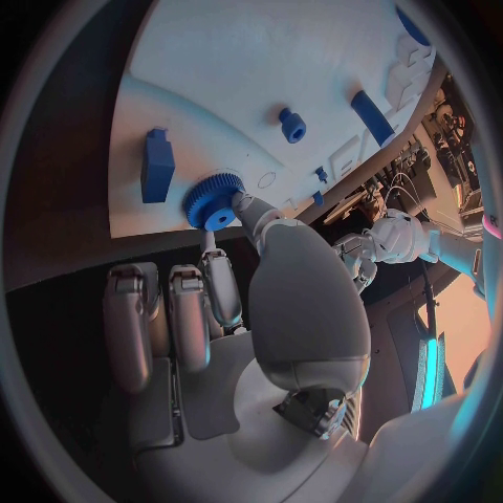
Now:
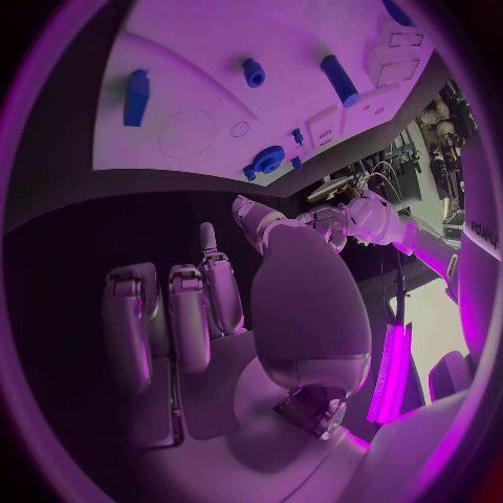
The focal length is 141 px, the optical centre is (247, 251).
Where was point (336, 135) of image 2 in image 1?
[355, 162]
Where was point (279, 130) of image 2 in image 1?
[304, 172]
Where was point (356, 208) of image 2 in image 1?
[385, 233]
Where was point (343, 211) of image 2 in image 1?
[369, 237]
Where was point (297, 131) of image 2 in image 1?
[320, 169]
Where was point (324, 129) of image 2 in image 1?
[346, 161]
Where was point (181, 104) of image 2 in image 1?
[206, 164]
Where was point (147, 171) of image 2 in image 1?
[169, 233]
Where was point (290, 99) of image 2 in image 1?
[320, 142]
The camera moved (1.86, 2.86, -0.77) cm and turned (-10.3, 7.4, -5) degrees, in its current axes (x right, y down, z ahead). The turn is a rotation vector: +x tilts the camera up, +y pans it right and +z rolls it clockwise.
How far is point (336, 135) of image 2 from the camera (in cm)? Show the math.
Match in image 1: (355, 162)
Lens distortion: too large to triangulate
Depth ≈ 21.4 cm
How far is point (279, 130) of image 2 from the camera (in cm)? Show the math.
Match in image 1: (304, 172)
Lens distortion: too large to triangulate
Depth ≈ 17.2 cm
